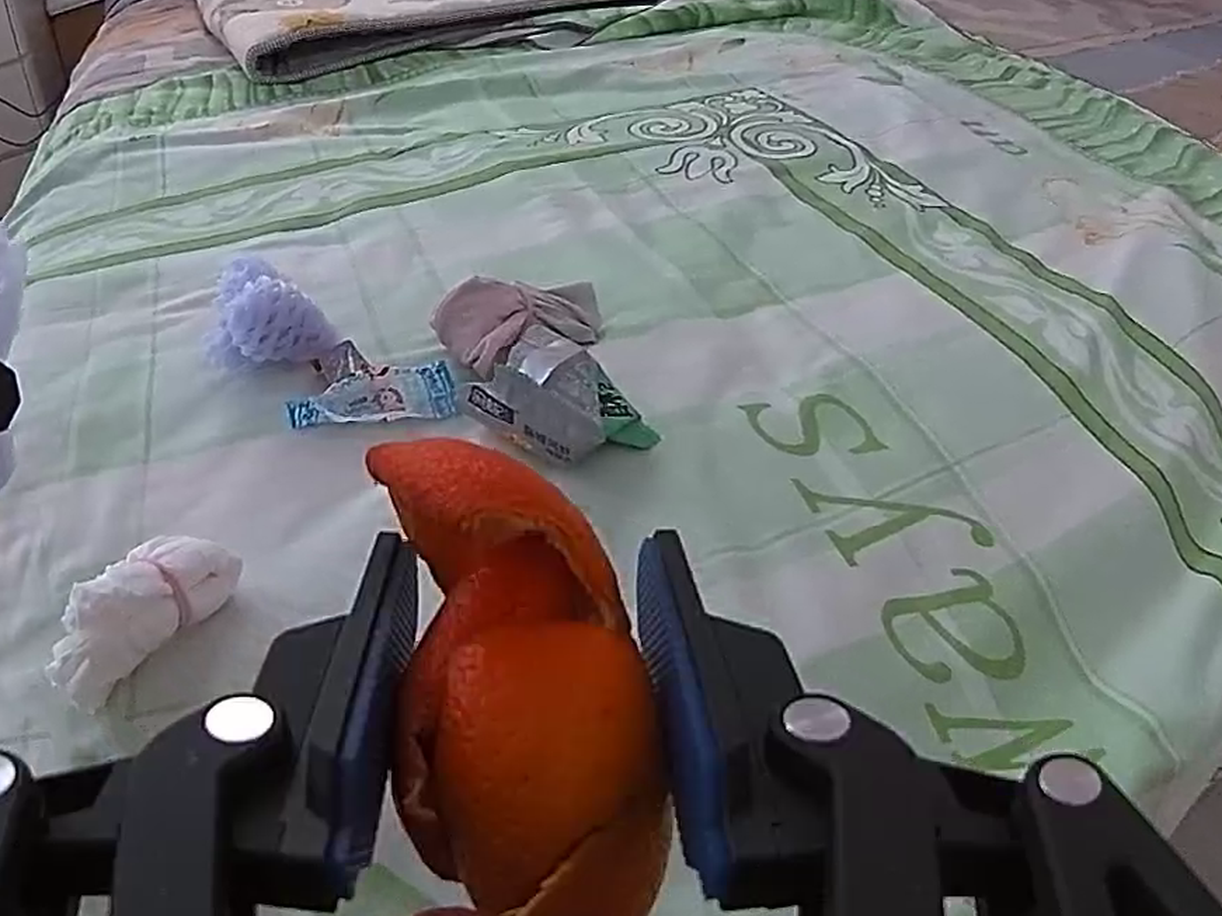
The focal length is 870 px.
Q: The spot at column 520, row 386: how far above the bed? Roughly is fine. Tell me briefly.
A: The spot at column 520, row 386 is 4 cm above the bed.
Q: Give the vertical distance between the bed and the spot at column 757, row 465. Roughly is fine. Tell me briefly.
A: The spot at column 757, row 465 is 0 cm above the bed.
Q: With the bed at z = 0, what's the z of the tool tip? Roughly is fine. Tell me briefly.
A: The tool tip's height over the bed is 15 cm.
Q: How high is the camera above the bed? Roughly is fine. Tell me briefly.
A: The camera is 26 cm above the bed.
